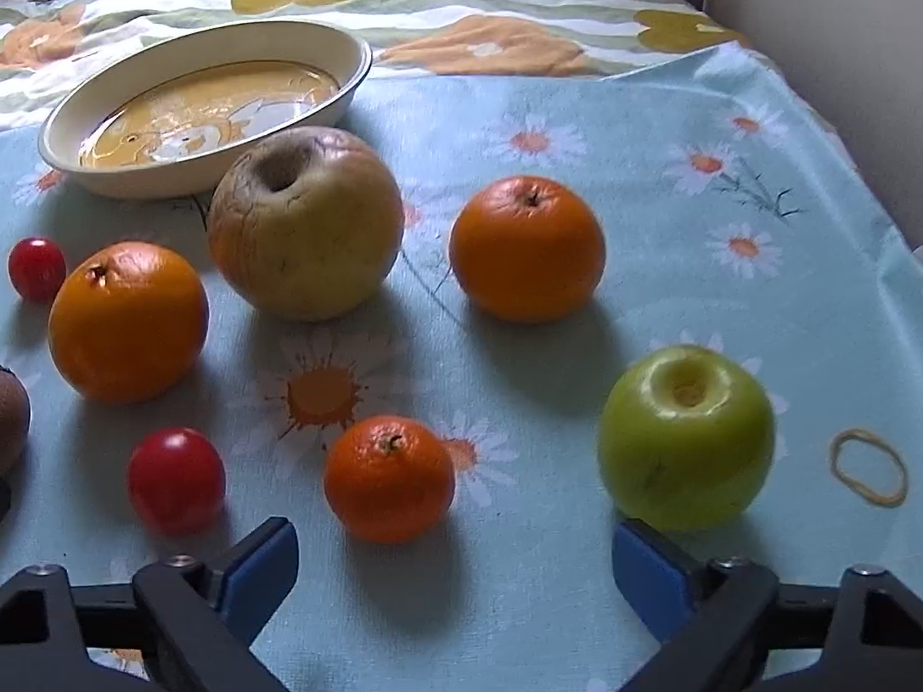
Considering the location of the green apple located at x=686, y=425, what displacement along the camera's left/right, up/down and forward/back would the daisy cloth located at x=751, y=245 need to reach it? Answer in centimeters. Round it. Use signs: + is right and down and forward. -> [-8, 7, -12]
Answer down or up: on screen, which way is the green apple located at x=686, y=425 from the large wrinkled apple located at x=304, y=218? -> down
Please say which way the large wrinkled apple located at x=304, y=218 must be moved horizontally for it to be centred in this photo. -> right
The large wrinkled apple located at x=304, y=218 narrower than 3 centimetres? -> No
